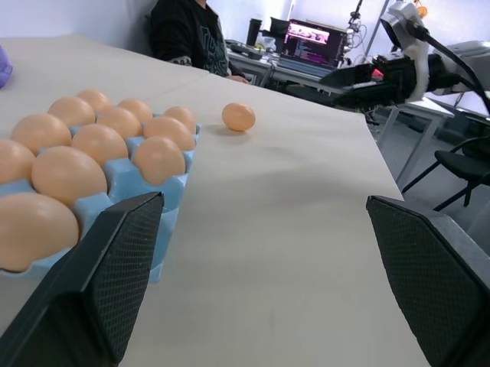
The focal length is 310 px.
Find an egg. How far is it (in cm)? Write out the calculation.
Location: (38, 227)
Edges: (39, 194), (39, 258)
Size in the image = 258 − 194 = 64 px
Real size ≈ 3.6 cm
Depth = focal length × real size ÷ size in the image = 310 × 3.6 ÷ 64 = 17.4 cm
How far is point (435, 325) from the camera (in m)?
0.068
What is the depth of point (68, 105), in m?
0.255
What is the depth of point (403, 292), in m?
0.081
